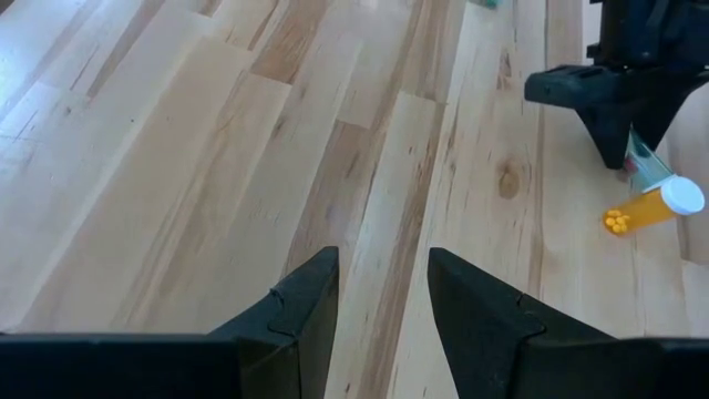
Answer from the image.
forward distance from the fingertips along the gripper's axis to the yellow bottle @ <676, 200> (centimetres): 13.3
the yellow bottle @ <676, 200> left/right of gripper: right
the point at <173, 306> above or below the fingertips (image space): below
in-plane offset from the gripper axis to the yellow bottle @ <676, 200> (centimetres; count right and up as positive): 20.8, -2.6
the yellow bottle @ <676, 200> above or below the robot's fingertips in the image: above
